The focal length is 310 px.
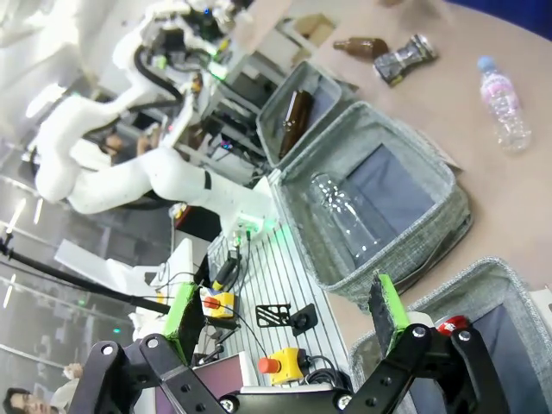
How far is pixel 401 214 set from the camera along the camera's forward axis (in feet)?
1.528

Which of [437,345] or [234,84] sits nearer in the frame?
[437,345]

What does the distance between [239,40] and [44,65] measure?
10.348ft

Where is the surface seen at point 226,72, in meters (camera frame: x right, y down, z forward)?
(-0.426, -1.194, 2.477)

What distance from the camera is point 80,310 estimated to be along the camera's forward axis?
9.119 feet

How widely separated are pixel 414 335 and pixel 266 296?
814 millimetres

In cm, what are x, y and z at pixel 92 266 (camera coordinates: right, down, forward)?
(-72.8, 20.9, 109.0)

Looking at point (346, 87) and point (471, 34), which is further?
point (346, 87)

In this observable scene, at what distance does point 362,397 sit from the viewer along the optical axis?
0.079 metres

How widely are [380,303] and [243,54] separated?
8.802 feet

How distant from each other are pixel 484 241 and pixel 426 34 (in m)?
0.467

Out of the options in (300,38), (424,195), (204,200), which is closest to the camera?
(424,195)

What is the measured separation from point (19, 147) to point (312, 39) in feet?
12.846

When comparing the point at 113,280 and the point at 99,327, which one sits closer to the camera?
the point at 113,280

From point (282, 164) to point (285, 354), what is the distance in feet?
1.388

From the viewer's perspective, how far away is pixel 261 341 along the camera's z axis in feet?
2.702

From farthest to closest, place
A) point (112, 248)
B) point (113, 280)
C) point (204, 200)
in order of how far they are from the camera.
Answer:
point (112, 248)
point (113, 280)
point (204, 200)

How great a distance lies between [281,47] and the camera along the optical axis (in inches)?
114.19

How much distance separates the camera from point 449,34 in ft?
1.626

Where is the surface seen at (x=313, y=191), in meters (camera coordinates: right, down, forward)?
(0.071, -0.043, 0.602)

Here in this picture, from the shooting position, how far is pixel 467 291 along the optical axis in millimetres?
322

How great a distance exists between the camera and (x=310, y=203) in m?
0.595

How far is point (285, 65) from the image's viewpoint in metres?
2.977
